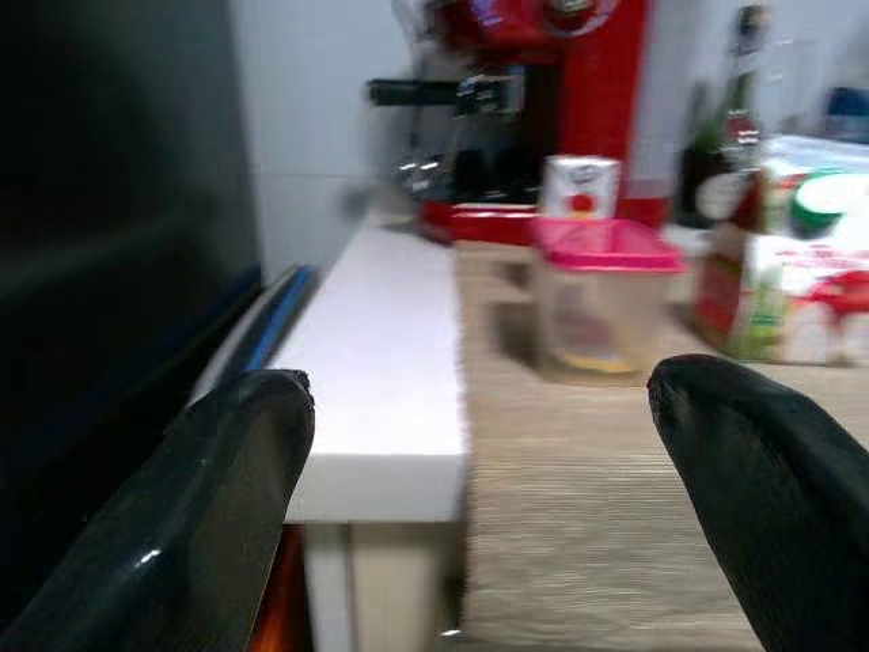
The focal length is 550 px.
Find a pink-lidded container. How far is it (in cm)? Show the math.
Pixel: (604, 272)
Endpoints: (535, 300), (666, 300)
Size in the image = 666 - 535 = 131 px
Actual size ~ 6.0 cm
Depth = focal length * actual size / size in the image = 550 * 6.0 / 131 = 25.2 cm
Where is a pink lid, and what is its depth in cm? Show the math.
Pixel: (626, 245)
Endpoints: (535, 243), (670, 246)
Size in the image = sqrt((670 - 535)**2 + (246 - 243)**2) = 135 px
Actual size ~ 6.3 cm
Depth = focal length * actual size / size in the image = 550 * 6.3 / 135 = 25.7 cm
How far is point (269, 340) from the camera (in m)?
0.522
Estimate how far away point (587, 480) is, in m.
0.216
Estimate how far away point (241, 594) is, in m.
0.071
